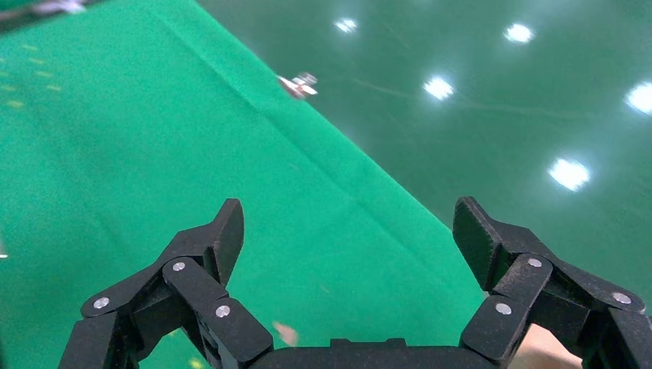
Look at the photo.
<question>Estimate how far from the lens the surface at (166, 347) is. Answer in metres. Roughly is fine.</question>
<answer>That's 0.43 m.</answer>
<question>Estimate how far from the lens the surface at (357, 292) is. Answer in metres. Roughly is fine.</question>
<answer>That's 0.44 m.</answer>
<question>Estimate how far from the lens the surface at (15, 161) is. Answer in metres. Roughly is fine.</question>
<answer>That's 0.60 m.</answer>
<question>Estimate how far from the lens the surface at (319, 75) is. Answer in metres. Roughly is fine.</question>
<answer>That's 0.65 m.</answer>
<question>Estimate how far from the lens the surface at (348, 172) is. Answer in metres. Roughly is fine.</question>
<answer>That's 0.54 m.</answer>
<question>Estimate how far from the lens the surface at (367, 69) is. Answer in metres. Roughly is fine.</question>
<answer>That's 0.65 m.</answer>
